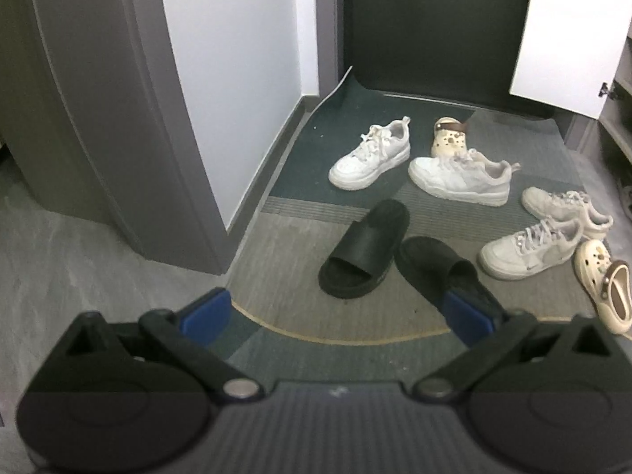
For a vector drawn from the sandal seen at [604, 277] to the grey doormat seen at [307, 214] in image coordinates, does its horizontal component point right or left? left
To widen the gap between the sandal and the grey doormat by moving only the sandal, should it be shoved left or right in the image? right
